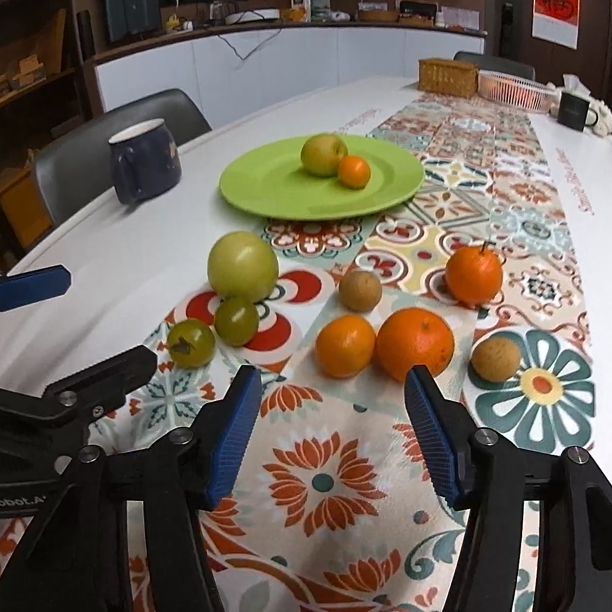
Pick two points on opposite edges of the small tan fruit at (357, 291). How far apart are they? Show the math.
Physical size ≈ 2.7 cm
Edge pixels: (338, 291), (381, 291)
Apparent size = 381 - 338 = 43 px
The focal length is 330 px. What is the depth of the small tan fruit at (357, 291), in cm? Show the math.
Distance = focal length × physical size / apparent size = 330 × 2.7 / 43 = 20.7 cm
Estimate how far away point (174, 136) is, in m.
0.532
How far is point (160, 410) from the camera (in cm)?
16.2
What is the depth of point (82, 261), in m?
0.273
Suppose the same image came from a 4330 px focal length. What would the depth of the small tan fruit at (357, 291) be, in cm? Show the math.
Distance = focal length × physical size / apparent size = 4330 × 2.7 / 43 = 271.9 cm
